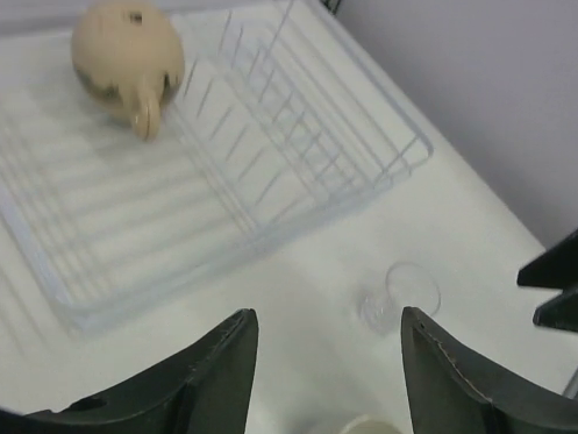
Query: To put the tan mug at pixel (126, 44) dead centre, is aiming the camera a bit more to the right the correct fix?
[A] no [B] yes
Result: [A]
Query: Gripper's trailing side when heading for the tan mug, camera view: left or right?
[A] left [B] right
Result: [B]
